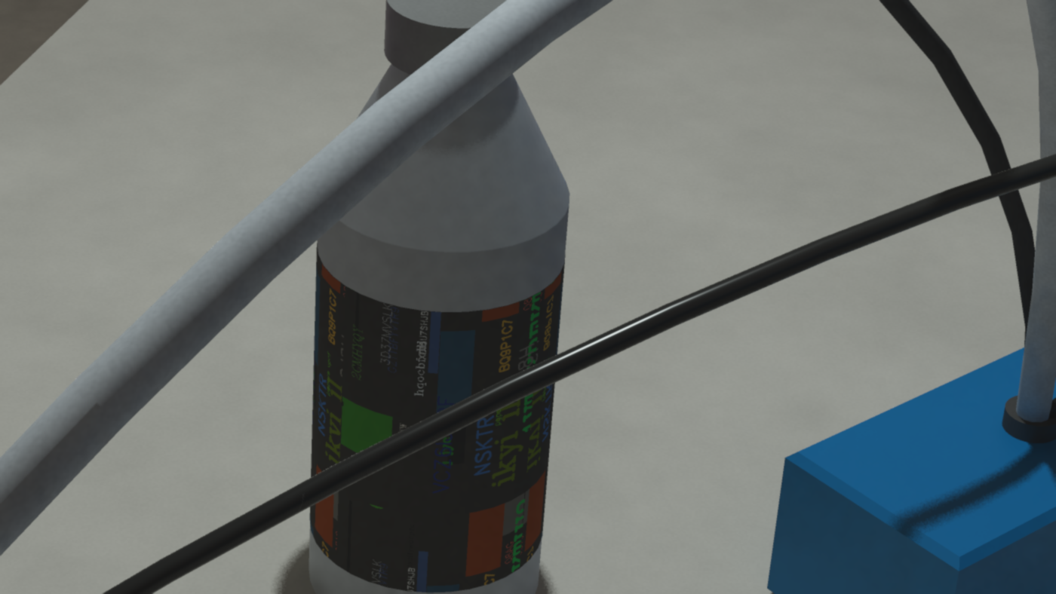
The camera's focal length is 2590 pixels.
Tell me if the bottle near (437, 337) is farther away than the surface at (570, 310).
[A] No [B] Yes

A

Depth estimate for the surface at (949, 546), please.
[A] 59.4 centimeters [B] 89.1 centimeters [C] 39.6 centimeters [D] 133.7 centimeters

A

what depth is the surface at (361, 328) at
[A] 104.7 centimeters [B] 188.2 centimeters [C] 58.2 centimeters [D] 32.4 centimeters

C

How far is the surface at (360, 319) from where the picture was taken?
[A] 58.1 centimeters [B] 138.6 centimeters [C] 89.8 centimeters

A

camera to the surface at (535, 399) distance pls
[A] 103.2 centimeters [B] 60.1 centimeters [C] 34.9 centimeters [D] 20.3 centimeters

B

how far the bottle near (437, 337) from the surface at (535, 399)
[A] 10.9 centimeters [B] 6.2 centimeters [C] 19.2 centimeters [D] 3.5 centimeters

D

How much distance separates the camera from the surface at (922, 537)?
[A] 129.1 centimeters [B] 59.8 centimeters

B

